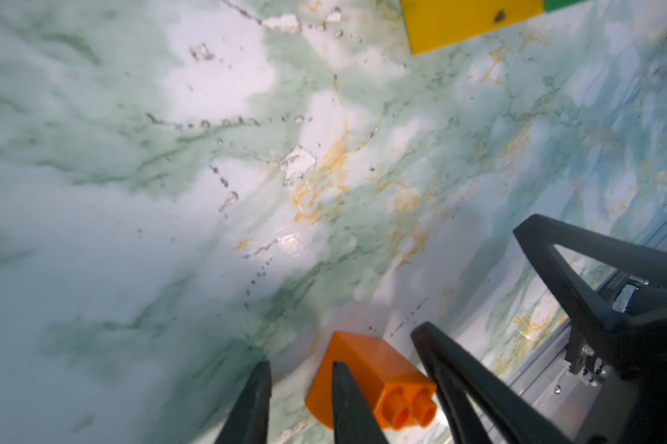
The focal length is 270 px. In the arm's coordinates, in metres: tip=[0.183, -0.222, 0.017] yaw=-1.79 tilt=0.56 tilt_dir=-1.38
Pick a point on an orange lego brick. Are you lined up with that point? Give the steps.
Orange lego brick: pixel (363, 369)
Going straight down, the gripper lands at: (283, 361)
Gap right in the picture ≈ 0.022 m
Gap up in the picture ≈ 0.001 m
Picture right, in the arm's axes = (cos(yaw), sin(yaw)) = (cos(-1.79), sin(-1.79)) = (-0.217, -0.976)
Picture up, in the arm's axes = (-sin(yaw), cos(yaw)) = (0.976, -0.217)
Move = gap right × picture right + gap up × picture up = 0.022 × (-0.217, -0.976) + 0.001 × (0.976, -0.217) = (-0.004, -0.022) m
Goal = tip + move = (0.183, -0.222) + (-0.004, -0.022) = (0.179, -0.244) m
Distance to move = √((-0.004)² + (-0.022)²) = 0.022 m
Lined up (within 0.02 m)? 0.022 ≥ 0.02, so no
